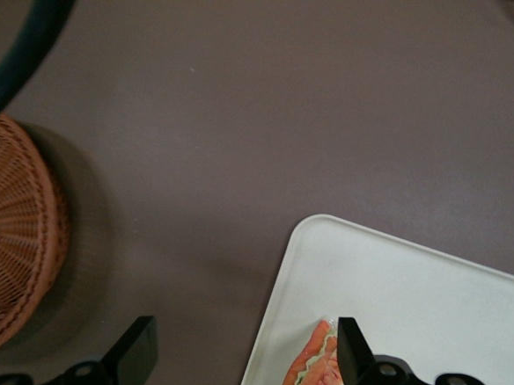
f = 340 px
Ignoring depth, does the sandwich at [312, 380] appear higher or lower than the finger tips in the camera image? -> lower
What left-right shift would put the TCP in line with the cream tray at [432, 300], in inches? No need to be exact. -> right by 7 in
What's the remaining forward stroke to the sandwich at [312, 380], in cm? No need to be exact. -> ~11 cm
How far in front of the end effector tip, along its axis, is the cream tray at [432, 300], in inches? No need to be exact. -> ~7 in
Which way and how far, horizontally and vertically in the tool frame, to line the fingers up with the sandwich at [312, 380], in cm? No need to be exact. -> right by 4 cm, down by 11 cm
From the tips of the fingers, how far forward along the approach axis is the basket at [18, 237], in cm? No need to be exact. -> ~24 cm
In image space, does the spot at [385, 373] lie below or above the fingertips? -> below
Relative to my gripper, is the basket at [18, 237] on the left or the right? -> left
